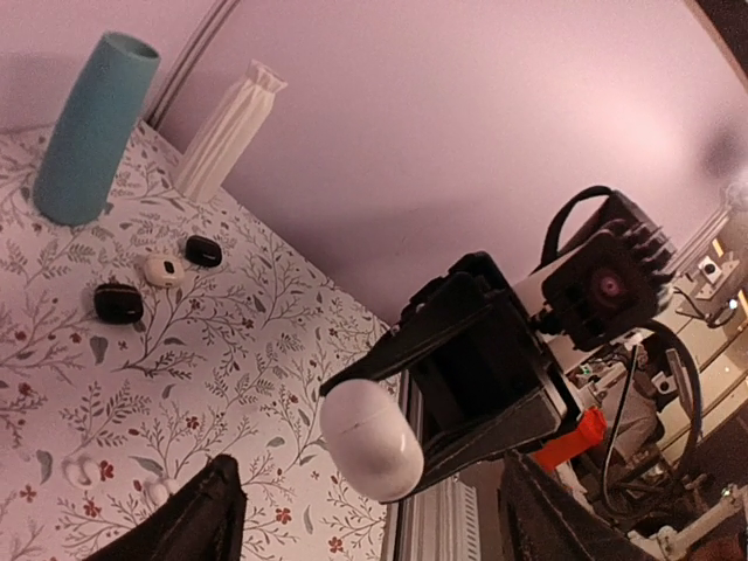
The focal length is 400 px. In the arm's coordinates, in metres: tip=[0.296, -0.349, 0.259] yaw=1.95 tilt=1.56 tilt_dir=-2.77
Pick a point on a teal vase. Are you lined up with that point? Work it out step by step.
Teal vase: pixel (99, 116)
Going straight down, the gripper lands at: (371, 476)
Error right in the image ≈ -0.268 m
Error up in the image ≈ 0.284 m
Image right, in the arm's axes = (cos(yaw), sin(yaw)) = (cos(1.95), sin(1.95)) = (-0.370, 0.929)
Image up, in the arm's axes = (-sin(yaw), cos(yaw)) = (-0.929, -0.370)
Move = error right * image right + error up * image up = -0.268 * (-0.370, 0.929) + 0.284 * (-0.929, -0.370) = (-0.165, -0.354) m
Target = tip + move = (0.296, -0.349) + (-0.165, -0.354) = (0.131, -0.703) m
Length of the move = sqrt((-0.165)^2 + (-0.354)^2) = 0.391 m
Lined up (within 0.02 m)? 0.391 >= 0.02, so no
